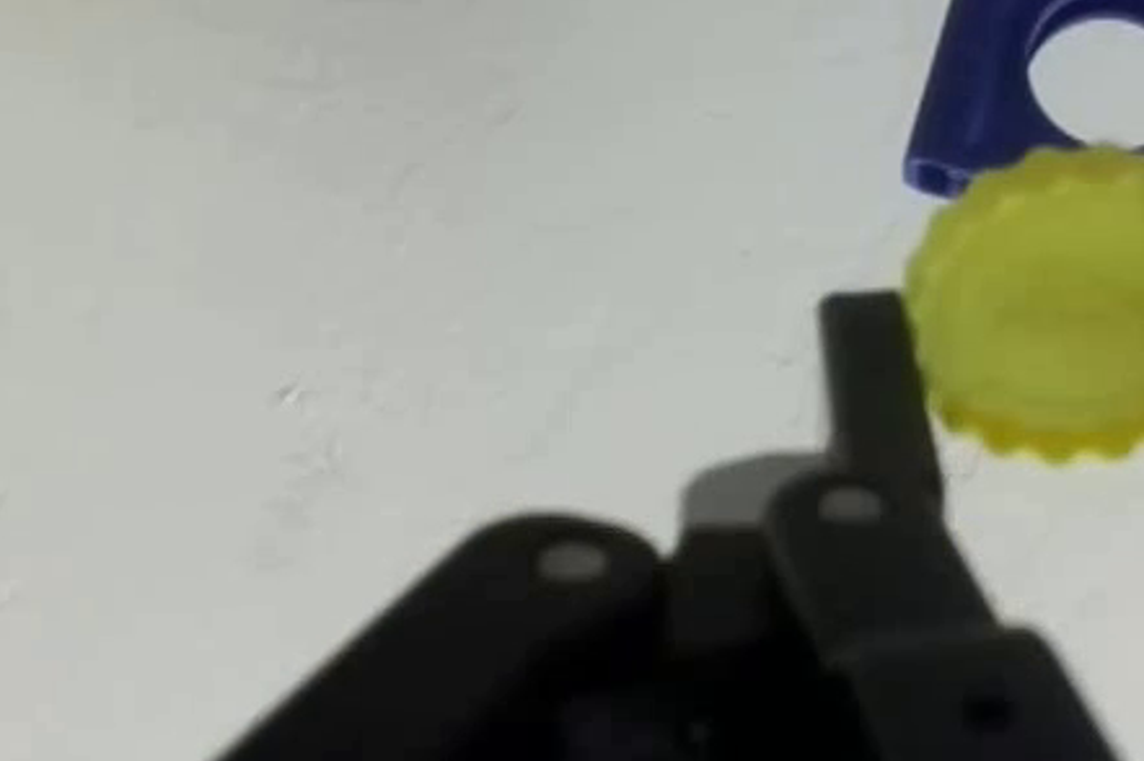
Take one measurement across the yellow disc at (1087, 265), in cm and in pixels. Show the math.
Real size: about 2.7 cm
Edges: (1087, 151), (1087, 451)
Size in pixels = 451 - 151 = 300 px
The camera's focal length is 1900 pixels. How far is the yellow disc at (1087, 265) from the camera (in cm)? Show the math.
Depth = focal length * real size / size in pixels = 1900 * 2.7 / 300 = 17.1 cm
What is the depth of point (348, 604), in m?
0.372
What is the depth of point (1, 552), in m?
0.342
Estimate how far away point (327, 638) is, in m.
0.369
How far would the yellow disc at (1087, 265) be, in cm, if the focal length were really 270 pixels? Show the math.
Depth = focal length * real size / size in pixels = 270 * 2.7 / 300 = 2.4 cm
